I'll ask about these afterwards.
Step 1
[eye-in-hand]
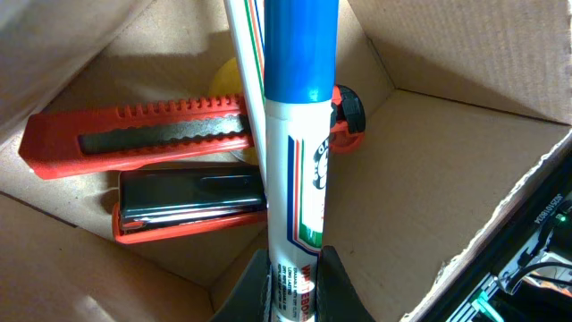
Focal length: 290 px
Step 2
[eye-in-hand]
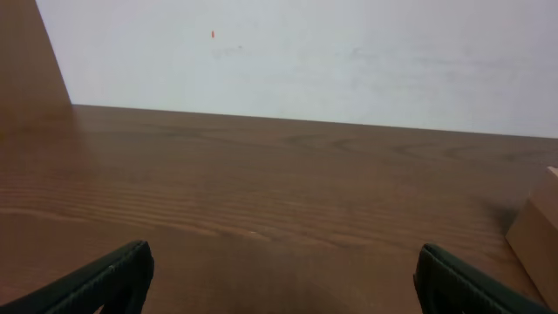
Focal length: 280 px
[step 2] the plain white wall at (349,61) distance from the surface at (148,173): 16.3 inches
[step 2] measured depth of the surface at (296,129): 23.2 inches
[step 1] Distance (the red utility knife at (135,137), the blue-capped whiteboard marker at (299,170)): 3.0 inches
